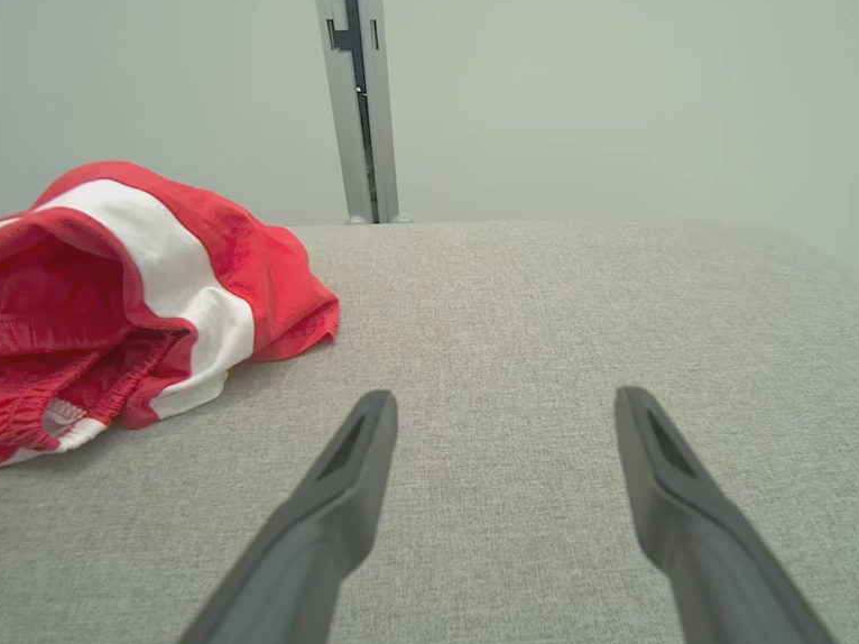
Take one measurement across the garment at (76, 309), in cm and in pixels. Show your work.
Physical size ≈ 10.2 cm
Opposite edges: (27, 210), (136, 427)
Apparent size = √((136 - 27)² + (427 - 210)²) = 243 px
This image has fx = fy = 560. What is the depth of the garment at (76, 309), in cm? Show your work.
Depth = focal length × physical size / apparent size = 560 × 10.2 / 243 = 23.5 cm
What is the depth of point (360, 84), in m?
0.771
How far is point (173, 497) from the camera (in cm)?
23.0
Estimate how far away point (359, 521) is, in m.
0.083
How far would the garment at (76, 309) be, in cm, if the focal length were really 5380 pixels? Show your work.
Depth = focal length × physical size / apparent size = 5380 × 10.2 / 243 = 225.8 cm
